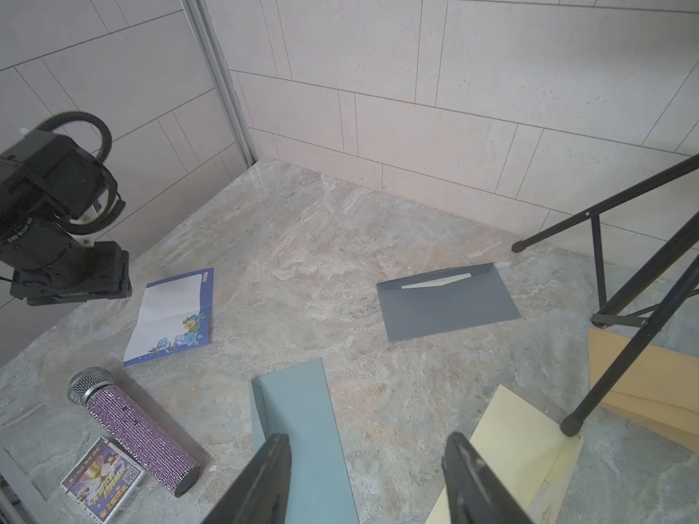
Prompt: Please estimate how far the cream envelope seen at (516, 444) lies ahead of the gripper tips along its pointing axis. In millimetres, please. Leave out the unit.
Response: 188

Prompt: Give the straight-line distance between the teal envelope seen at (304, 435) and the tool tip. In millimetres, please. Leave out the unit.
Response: 348

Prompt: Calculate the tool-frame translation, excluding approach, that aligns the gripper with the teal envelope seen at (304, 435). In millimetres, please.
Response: 84 to the left, then 268 down

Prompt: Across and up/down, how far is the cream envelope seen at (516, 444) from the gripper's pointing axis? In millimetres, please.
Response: 193 to the right, then 259 down

